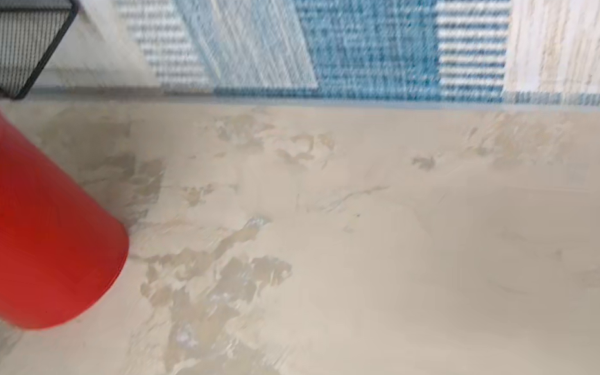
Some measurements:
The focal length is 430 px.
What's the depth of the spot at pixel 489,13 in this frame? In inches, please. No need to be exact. 15
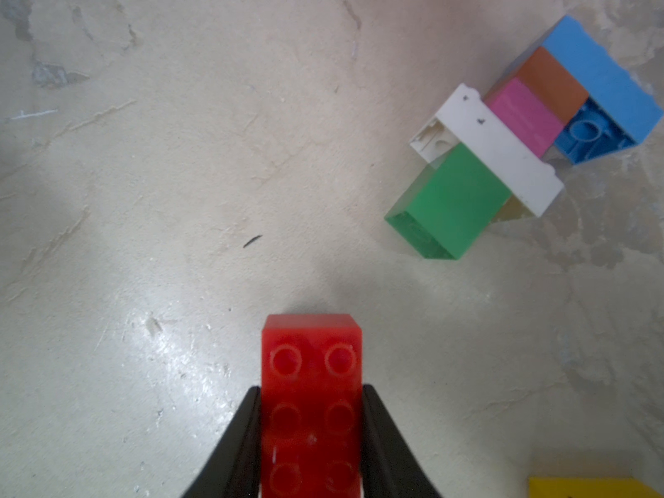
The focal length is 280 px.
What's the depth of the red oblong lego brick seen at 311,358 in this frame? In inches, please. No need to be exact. 3
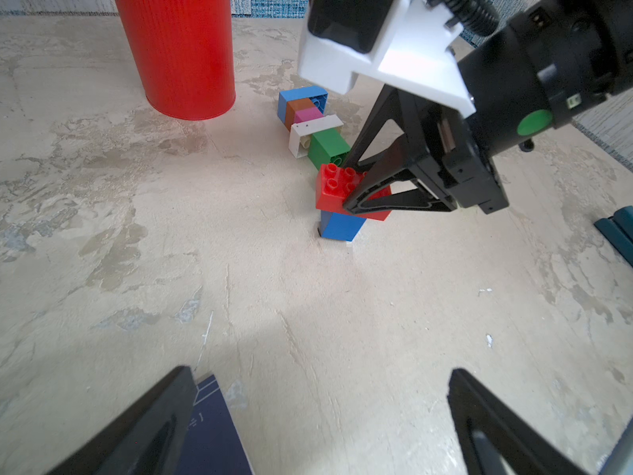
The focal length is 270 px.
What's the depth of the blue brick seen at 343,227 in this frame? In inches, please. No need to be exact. 10
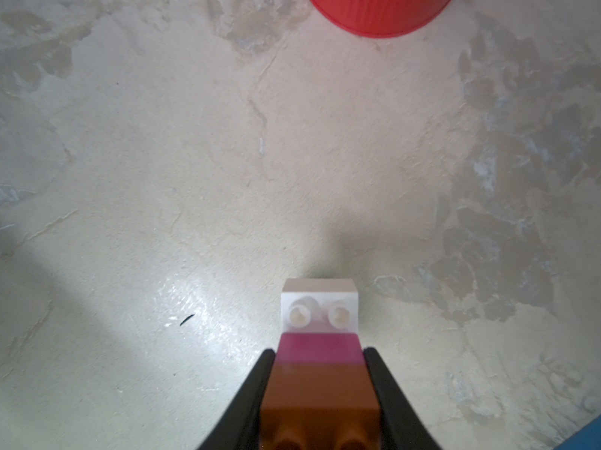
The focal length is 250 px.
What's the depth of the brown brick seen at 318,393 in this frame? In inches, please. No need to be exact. 3
